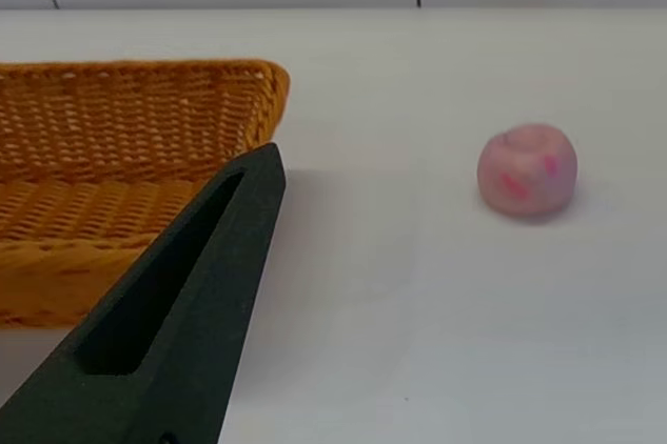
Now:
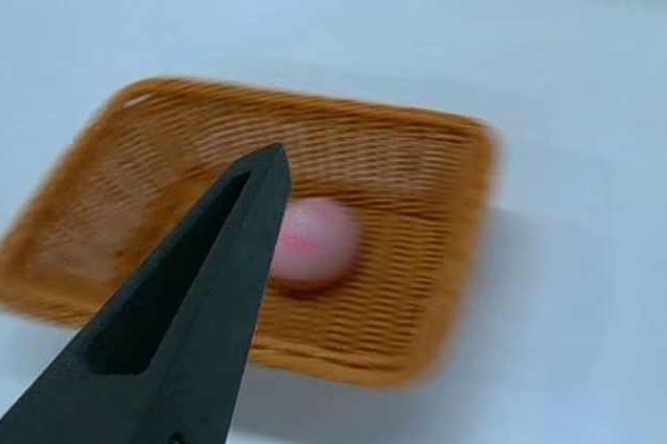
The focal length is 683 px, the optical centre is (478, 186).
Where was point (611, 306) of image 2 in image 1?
[437, 220]
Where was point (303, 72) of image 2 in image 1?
hidden
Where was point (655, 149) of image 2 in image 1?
[464, 101]
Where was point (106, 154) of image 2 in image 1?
out of view
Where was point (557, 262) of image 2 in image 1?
[377, 194]
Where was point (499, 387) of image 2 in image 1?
[325, 305]
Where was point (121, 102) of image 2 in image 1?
out of view
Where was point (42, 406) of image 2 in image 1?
on the gripper
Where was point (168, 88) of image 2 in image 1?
out of view
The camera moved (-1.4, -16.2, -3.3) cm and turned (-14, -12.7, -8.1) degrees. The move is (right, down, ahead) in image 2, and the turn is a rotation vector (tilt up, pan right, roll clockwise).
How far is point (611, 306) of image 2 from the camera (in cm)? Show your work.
Match in image 1: (437, 220)
Lens distortion: small
Corrected for the turn = (437, 220) rotated by (14, 12.7, 8.1) degrees = (598, 55)
Disparity in y = 55 − 306 = -251 px
Pixels from centre = 55 − 186 = -131 px
Depth = (focal length × move down − pixels from centre × move ahead) / disparity = (683 × (-16.2) − (-131) × (-3.3)) / (-251) = (-11064.6 − 432.3) / (-251) = -11496.9 / (-251) = 45.8 cm
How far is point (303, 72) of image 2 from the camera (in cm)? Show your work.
Match in image 1: hidden, so can't triangulate
Depth by eye ≈ 62.5 cm
